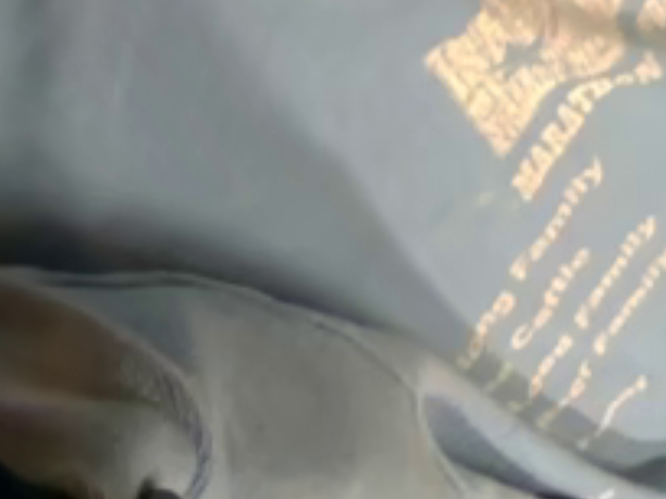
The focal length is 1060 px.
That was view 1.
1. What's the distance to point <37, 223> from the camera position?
0.193 m
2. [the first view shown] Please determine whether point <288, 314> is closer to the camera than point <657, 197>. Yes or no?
yes
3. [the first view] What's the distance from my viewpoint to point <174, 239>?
0.218 m
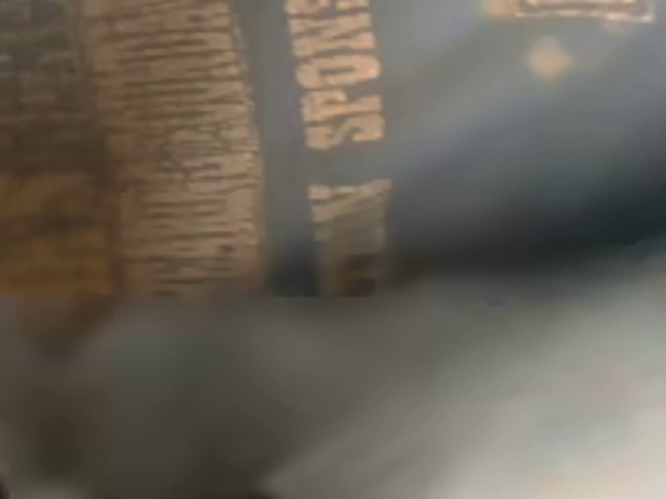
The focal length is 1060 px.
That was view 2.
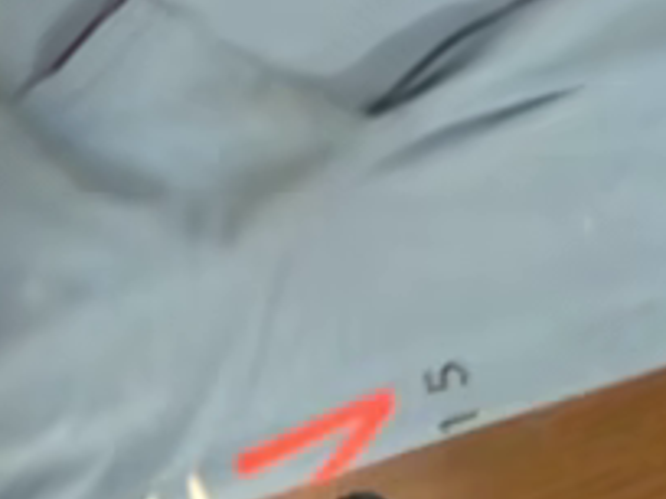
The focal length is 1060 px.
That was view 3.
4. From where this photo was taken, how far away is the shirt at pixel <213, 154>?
0.315 m
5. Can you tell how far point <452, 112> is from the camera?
0.340 m
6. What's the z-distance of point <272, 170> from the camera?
0.325 m
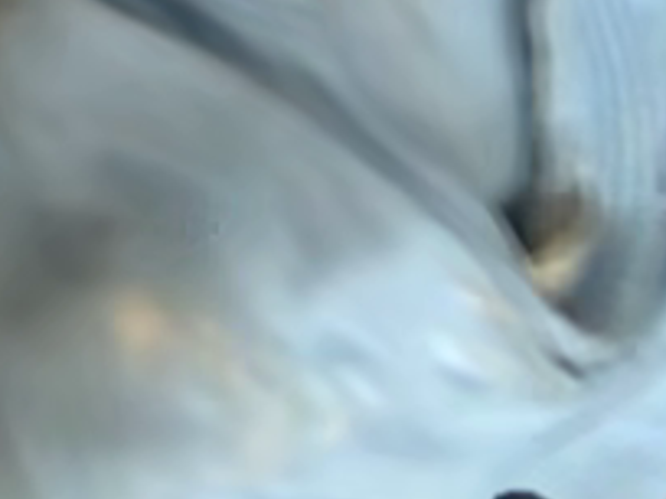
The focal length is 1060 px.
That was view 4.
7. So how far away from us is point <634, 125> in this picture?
0.245 m
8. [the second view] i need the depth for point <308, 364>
0.164 m
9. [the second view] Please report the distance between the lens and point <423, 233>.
0.178 m
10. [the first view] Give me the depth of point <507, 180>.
0.283 m
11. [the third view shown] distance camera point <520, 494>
0.406 m
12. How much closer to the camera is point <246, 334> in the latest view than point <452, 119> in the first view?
0.038 m
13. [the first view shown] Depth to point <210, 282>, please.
0.229 m
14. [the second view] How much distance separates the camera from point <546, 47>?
0.171 m
